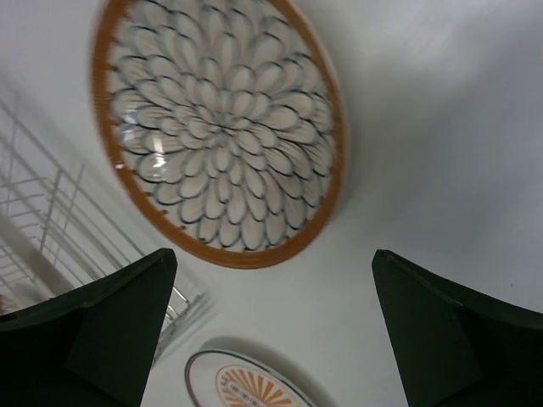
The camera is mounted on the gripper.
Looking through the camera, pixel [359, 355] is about 28.3cm away.
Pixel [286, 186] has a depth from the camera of 23.5cm.
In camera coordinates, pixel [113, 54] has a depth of 23.4cm.
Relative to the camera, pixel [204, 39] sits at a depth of 22.1cm.
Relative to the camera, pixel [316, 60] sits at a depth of 17.0cm.
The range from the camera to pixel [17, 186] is 45.5cm.
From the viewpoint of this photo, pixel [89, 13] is 26.6cm away.
